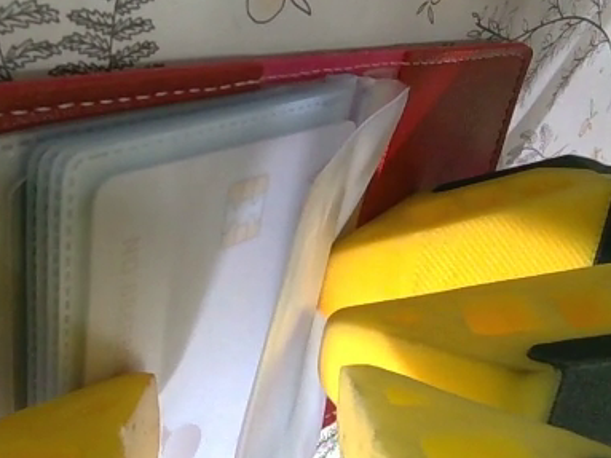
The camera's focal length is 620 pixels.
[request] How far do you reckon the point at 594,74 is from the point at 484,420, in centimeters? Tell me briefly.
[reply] Roughly 20.4 centimetres in a straight line.
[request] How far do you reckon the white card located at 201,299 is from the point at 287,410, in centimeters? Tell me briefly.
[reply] Roughly 5.4 centimetres in a straight line.
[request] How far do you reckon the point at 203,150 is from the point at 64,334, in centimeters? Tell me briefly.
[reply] Roughly 3.0 centimetres in a straight line.
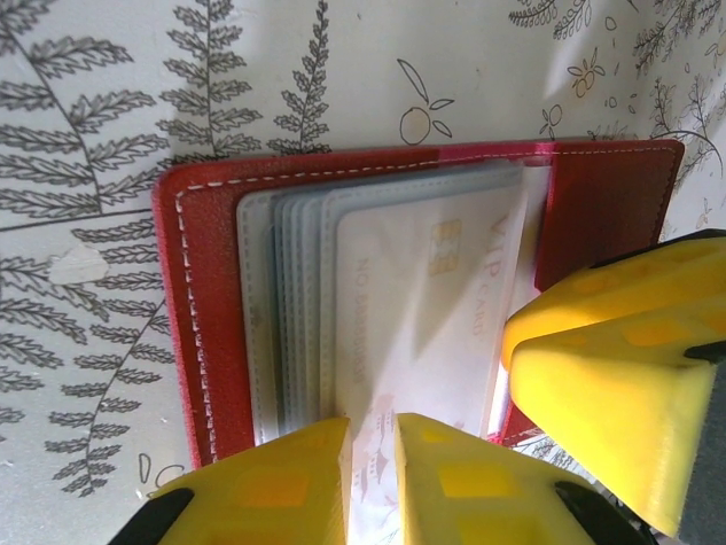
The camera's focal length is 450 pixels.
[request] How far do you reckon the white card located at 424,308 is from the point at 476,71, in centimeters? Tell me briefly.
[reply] Roughly 5.5 centimetres in a straight line.
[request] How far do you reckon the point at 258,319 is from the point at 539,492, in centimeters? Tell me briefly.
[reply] Roughly 5.4 centimetres in a straight line.
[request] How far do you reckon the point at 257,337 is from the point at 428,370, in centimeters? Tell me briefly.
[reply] Roughly 4.2 centimetres in a straight line.
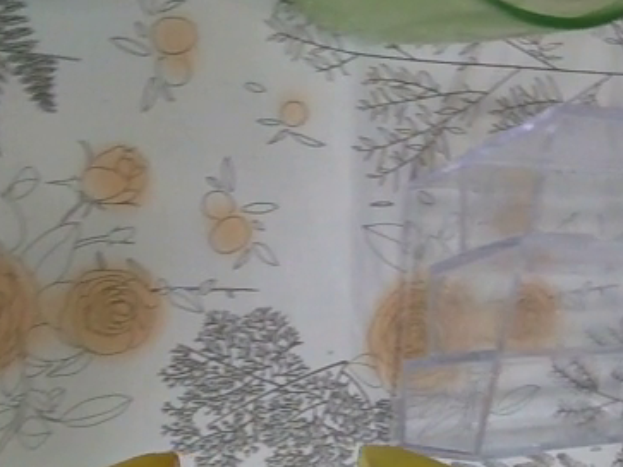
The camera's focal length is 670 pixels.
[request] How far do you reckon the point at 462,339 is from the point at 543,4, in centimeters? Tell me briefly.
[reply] Roughly 12.7 centimetres in a straight line.
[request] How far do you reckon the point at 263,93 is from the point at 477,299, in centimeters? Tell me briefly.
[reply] Roughly 10.6 centimetres in a straight line.
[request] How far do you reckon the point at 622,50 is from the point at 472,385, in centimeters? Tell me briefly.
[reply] Roughly 13.4 centimetres in a straight line.
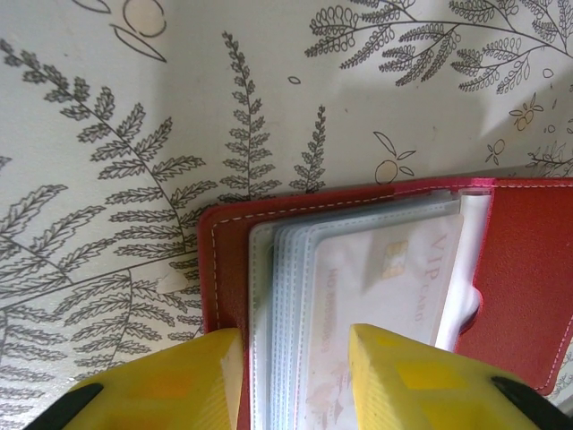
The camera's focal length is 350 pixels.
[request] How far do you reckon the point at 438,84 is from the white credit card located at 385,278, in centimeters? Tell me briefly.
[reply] Roughly 5.9 centimetres in a straight line.
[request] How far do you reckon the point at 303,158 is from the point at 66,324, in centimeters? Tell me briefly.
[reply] Roughly 6.8 centimetres in a straight line.
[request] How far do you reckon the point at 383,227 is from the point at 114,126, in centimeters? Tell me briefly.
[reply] Roughly 6.8 centimetres in a straight line.
